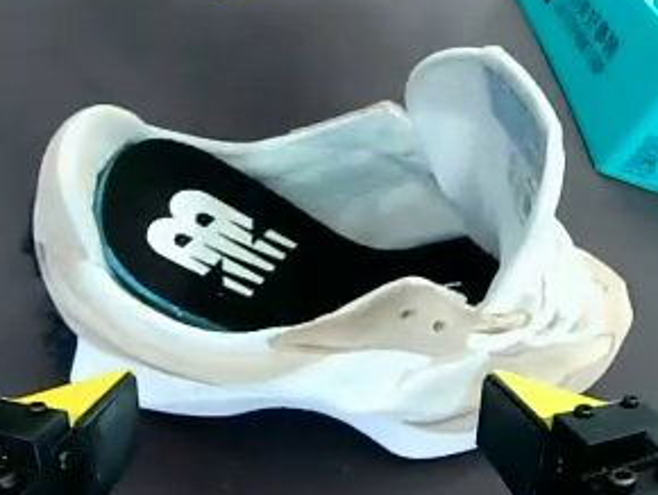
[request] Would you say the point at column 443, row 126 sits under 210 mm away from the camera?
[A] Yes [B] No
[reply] A
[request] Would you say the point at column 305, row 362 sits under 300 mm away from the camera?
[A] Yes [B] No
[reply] A
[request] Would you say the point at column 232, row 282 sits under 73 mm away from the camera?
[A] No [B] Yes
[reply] A
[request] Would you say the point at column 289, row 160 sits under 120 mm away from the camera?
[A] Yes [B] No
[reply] B
